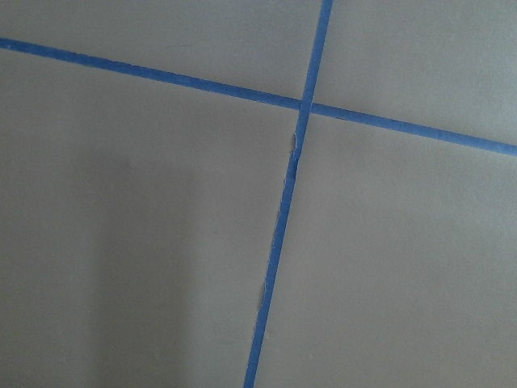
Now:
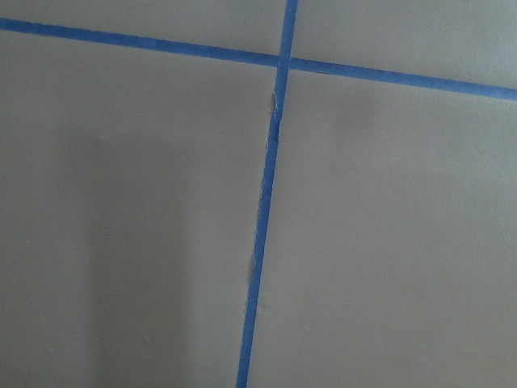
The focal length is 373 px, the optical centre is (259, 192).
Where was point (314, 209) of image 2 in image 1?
[324, 243]
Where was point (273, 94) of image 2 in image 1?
[294, 134]
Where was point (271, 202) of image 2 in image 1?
[285, 234]
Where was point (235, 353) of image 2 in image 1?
[240, 376]
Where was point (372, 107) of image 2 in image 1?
[384, 152]
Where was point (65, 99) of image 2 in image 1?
[101, 125]
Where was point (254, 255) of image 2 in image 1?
[265, 282]
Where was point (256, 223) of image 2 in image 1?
[269, 253]
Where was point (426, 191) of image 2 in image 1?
[429, 234]
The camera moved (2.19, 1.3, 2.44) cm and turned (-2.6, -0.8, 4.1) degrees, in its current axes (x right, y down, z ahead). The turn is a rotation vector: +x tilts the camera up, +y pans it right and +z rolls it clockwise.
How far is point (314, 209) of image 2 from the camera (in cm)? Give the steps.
In image 1: (324, 243)
Lens distortion: small
Corrected for the turn = (324, 243) rotated by (2.6, 0.8, -4.1) degrees = (332, 221)
Shift in x = 332 - 314 = 18 px
Pixels from centre = 332 - 259 = 73 px
Depth = (focal length * move right - pixels from centre * move ahead) / shift = (373 * 2.19 - 73 * 2.44) / 18 = (816.87 - 178.12) / 18 = 638.75 / 18 = 35.5 cm
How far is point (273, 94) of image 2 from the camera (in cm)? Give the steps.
In image 1: (294, 134)
Lens distortion: small
Corrected for the turn = (294, 134) rotated by (2.6, 0.8, -4.1) degrees = (295, 114)
Shift in x = 295 - 273 = 22 px
Pixels from centre = 295 - 259 = 36 px
Depth = (focal length * move right - pixels from centre * move ahead) / shift = (373 * 2.19 - 36 * 2.44) / 22 = (816.87 - 87.84) / 22 = 729.03 / 22 = 33.1 cm
